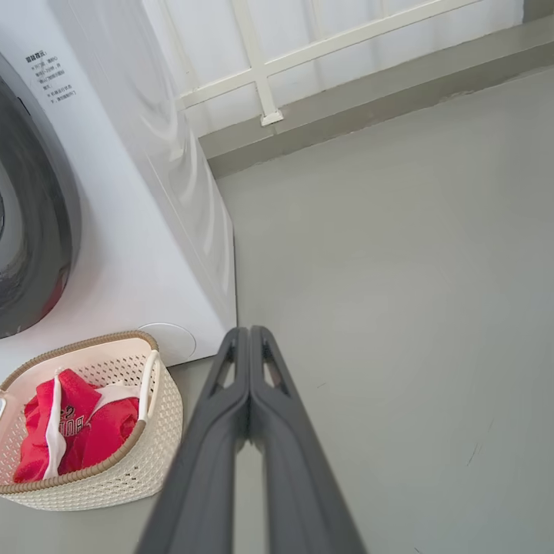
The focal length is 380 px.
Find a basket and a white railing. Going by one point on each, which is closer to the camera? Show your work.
Basket: pixel (108, 358), depth ≈ 65.1 cm
White railing: pixel (331, 43), depth ≈ 118.1 cm
Depths: 65.1 < 118.1
Closer to the camera: basket
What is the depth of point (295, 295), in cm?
76.7
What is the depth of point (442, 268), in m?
0.681
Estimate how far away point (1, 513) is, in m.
0.636
